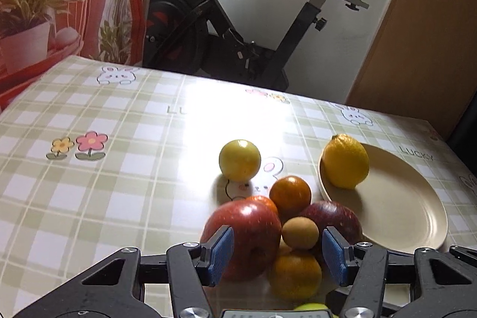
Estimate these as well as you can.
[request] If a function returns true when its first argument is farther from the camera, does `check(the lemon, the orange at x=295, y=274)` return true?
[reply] yes
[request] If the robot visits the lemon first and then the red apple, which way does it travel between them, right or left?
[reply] left
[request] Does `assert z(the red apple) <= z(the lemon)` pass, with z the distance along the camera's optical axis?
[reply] yes
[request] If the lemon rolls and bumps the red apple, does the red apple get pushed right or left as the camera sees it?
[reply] left
